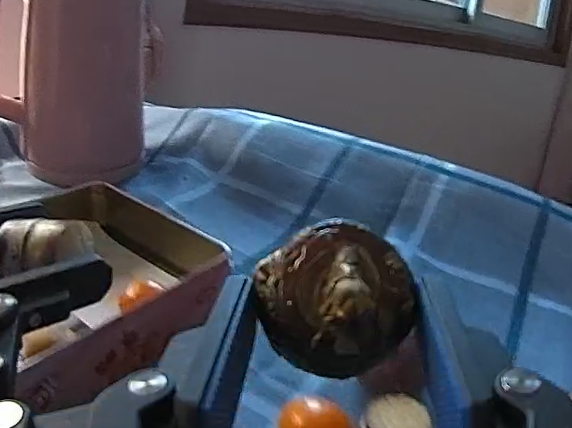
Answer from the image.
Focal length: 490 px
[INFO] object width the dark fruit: 3.7 cm
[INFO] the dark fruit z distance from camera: 10.4 cm
